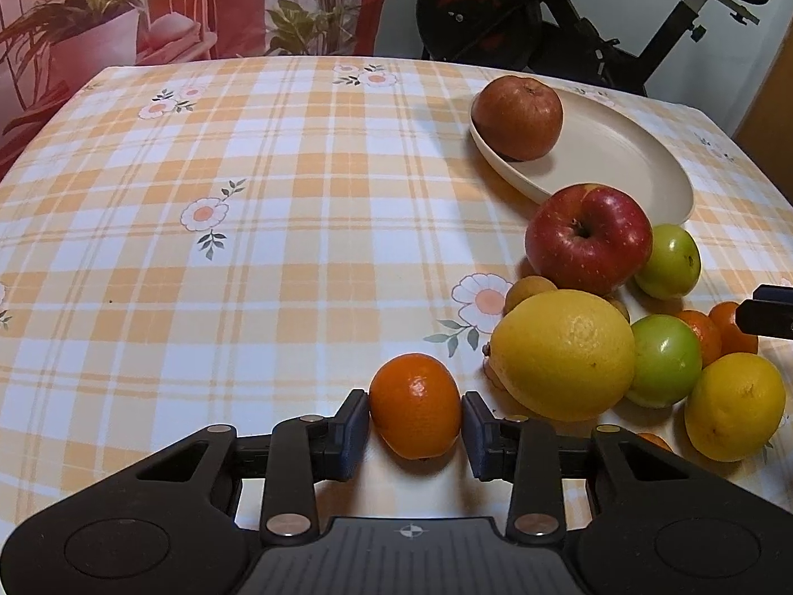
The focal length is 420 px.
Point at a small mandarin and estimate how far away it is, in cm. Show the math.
Location: (416, 405)
Opposite edges: (410, 353), (420, 459)
Size in the image = sqrt((420 - 410)^2 + (459 - 353)^2) = 106 px
Actual size: about 3.8 cm
Depth = focal length * actual size / size in the image = 420 * 3.8 / 106 = 15.1 cm
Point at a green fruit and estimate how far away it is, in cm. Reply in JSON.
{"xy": [667, 359], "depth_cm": 16.5}
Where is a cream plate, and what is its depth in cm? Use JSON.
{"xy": [619, 156], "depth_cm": 33.4}
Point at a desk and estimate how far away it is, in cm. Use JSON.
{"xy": [252, 201], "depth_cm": 24.5}
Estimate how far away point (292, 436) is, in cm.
9.5
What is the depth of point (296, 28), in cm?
68.9
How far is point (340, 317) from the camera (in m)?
0.203
